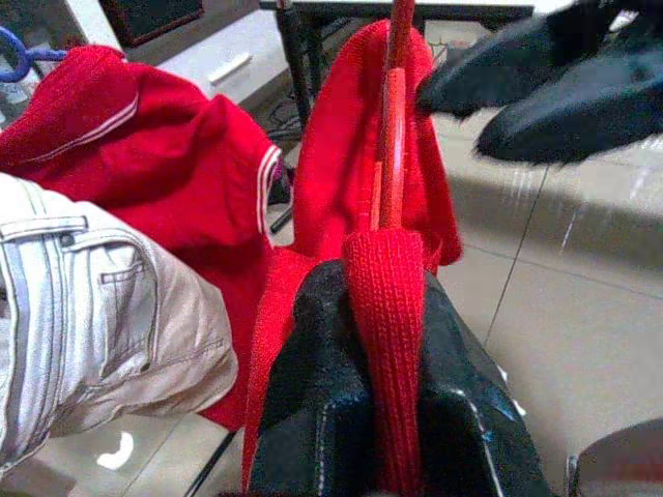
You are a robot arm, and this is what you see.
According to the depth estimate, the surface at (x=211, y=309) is 43.6 cm from the camera.
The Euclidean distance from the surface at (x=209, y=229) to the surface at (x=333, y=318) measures 39.1 cm.
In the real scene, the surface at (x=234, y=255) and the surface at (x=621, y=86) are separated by 41.9 cm, point to point.
